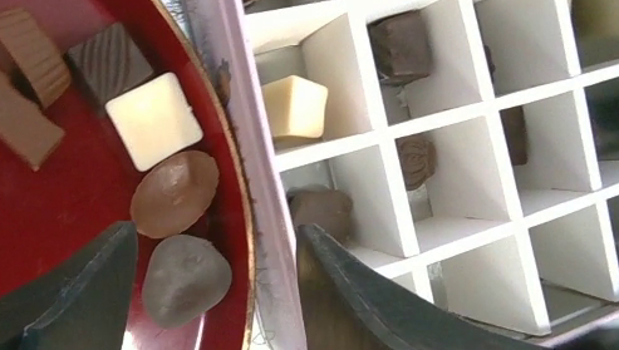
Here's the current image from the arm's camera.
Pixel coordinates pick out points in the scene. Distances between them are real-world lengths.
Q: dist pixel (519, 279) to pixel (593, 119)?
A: 8.7 cm.
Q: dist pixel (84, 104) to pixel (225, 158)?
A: 5.5 cm.
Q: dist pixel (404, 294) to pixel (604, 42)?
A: 20.1 cm.
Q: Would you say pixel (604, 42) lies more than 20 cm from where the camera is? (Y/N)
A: Y.
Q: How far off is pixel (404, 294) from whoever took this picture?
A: 9.8 cm.
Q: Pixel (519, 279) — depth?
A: 22.0 cm.
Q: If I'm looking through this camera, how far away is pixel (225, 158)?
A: 18.8 cm.
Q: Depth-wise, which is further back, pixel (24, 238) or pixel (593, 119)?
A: Pixel (593, 119).
